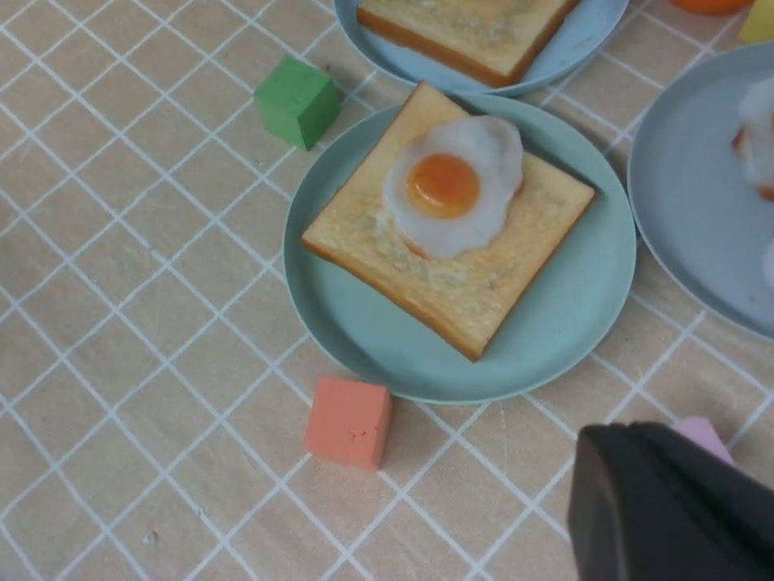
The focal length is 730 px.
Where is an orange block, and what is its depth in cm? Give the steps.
Location: (346, 430)
Endpoints: (339, 463), (357, 381)
Size in the image = √((357 − 339)² + (463 − 381)²) = 84 px
Physical size ≈ 4.0 cm
Distance = focal length × physical size ÷ size in the image = 730 × 4.0 ÷ 84 = 34.8 cm
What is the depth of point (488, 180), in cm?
39.1
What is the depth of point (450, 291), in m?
0.384
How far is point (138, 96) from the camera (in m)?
0.494
